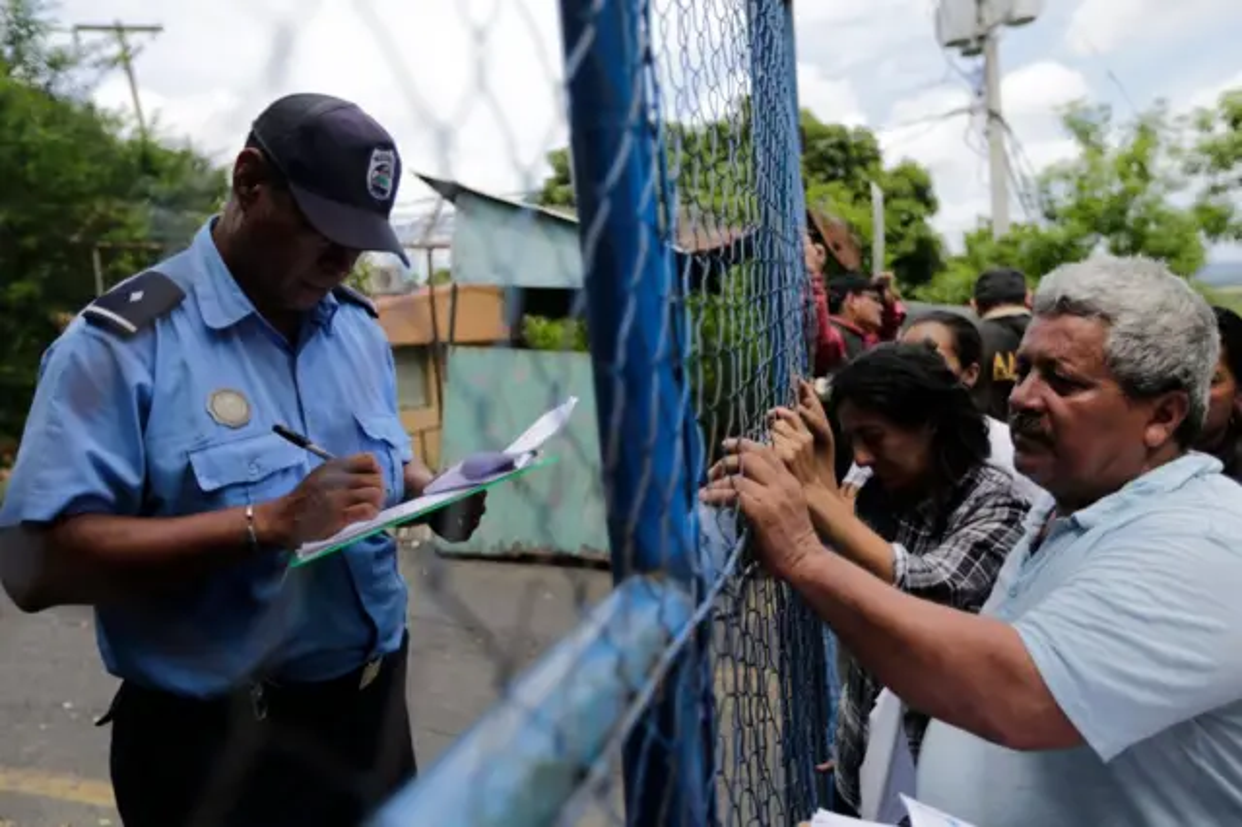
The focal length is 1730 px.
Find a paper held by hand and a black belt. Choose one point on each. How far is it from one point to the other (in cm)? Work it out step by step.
Paper held by hand: pixel (505, 457), depth ≈ 209.8 cm
Black belt: pixel (255, 694), depth ≈ 222.4 cm
Difference across the image ≈ 45.2 cm
Depth difference = 222.4 - 209.8 = 12.6 cm
Straight-line distance = √(difference across the image² + depth difference²) = √(45.2² + 12.6²) = 46.9 cm
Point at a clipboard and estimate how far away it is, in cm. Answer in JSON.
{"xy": [404, 515], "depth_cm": 203.4}
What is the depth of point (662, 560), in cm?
163.8
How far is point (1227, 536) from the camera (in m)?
2.03
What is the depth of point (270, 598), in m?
2.24
